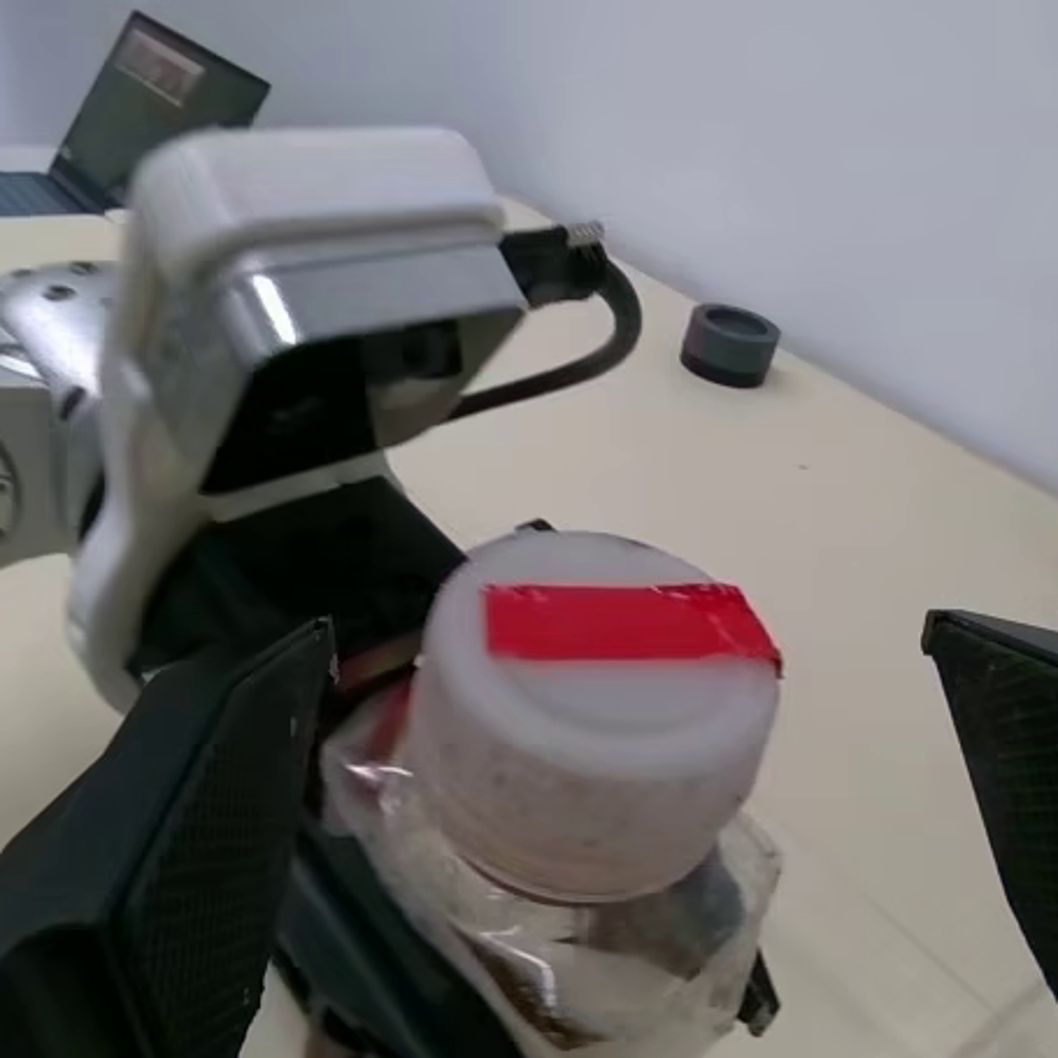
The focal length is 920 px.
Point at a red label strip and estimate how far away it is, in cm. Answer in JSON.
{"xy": [533, 622], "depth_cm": 9.6}
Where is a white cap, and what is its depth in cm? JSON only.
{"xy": [584, 780], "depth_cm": 8.7}
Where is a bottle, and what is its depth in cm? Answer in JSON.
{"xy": [542, 796], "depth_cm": 8.9}
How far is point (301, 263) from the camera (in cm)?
10.6
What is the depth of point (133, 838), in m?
0.061
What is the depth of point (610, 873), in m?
0.095
